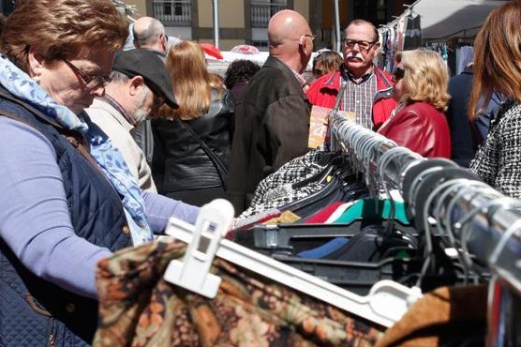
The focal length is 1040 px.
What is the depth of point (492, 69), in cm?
246.9
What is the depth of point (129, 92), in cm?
287.4
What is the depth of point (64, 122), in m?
1.90
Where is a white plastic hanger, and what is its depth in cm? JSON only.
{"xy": [288, 276], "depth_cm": 150.1}
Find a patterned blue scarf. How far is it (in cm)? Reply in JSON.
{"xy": [91, 134], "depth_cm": 204.3}
